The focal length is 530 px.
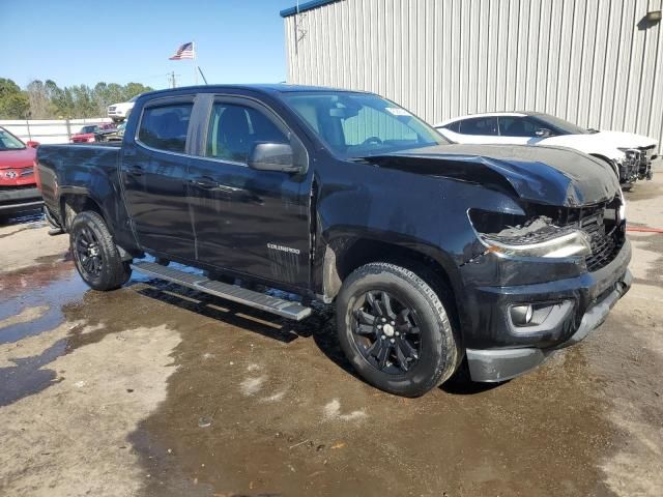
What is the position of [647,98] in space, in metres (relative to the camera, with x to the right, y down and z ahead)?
(7.48, -3.54, 12.45)

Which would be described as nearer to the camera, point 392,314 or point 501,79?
point 392,314

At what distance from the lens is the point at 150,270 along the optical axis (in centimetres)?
467

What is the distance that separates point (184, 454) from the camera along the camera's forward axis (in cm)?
283

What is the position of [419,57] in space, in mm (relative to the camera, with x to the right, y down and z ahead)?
(2664, -5816, 16031)

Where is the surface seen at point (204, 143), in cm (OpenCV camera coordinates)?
(-99, -82, 409)

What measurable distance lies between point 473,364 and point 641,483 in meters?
0.91

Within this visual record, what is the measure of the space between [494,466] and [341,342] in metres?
1.22

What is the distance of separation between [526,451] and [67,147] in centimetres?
512

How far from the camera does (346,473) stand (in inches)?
103

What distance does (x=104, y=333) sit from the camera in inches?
179

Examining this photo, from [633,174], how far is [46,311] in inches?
376

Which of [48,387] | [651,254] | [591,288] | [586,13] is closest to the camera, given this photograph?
[591,288]

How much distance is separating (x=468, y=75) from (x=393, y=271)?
13440 millimetres

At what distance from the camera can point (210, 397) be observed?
11.2ft

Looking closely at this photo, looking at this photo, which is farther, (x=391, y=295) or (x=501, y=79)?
(x=501, y=79)

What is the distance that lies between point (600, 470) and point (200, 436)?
2.10 m

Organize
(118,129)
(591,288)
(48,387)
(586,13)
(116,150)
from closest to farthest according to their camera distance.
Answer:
(591,288) < (48,387) < (116,150) < (586,13) < (118,129)

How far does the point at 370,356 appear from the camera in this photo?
335 centimetres

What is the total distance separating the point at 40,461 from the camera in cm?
281

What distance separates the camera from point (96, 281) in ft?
17.8

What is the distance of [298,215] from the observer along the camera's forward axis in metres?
3.47

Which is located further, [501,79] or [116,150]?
[501,79]
